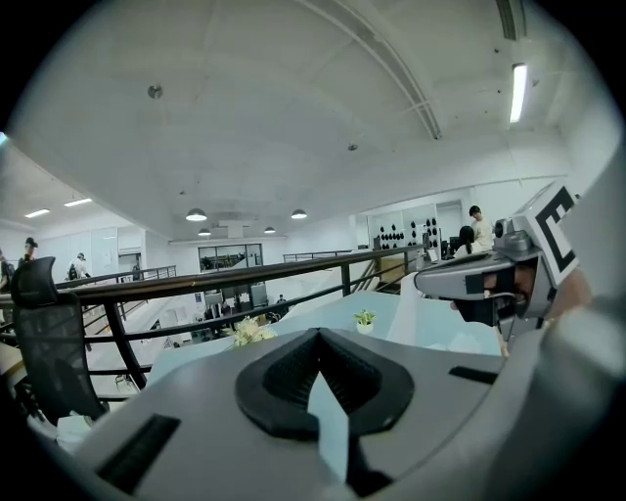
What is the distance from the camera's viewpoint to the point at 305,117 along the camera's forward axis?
2148 mm

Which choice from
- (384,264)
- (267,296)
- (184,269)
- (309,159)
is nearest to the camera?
(309,159)

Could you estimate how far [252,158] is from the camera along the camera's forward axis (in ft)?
10.089

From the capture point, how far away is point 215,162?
2.858 meters

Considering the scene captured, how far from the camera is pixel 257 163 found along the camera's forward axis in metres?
3.327

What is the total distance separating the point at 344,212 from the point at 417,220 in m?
2.555

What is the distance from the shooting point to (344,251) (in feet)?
15.944

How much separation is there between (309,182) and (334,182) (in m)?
0.820

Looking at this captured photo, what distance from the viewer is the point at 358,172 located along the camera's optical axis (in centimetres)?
390.5

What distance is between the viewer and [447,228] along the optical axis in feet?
12.642

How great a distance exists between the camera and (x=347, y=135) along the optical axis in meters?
2.673

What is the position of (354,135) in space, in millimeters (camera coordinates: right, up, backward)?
(845, 2585, -2663)

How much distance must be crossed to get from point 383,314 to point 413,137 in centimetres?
403.8

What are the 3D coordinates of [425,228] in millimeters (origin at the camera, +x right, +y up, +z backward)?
(3650, 837, -4201)

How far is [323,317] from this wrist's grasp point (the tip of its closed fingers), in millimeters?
617

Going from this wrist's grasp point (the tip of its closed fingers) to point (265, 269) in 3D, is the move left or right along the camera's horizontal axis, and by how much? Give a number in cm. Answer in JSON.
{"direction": "left", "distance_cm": 26.2}

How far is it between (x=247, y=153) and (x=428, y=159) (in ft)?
13.533

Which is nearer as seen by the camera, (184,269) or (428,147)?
(428,147)

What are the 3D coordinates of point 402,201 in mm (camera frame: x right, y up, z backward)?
(2126, 1293, -3210)

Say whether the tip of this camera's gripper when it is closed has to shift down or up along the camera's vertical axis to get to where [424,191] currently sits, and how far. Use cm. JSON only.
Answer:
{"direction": "up", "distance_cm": 145.6}

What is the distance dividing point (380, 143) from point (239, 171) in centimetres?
369.3

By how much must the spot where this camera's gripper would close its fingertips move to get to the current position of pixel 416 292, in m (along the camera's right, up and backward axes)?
(0.111, 0.008, -0.043)

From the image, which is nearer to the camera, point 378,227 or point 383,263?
point 383,263

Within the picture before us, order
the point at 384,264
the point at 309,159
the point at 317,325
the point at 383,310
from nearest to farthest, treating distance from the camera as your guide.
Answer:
the point at 317,325, the point at 383,310, the point at 309,159, the point at 384,264

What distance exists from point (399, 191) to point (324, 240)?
10.238 feet

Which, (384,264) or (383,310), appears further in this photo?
(384,264)

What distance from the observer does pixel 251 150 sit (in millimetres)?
2806
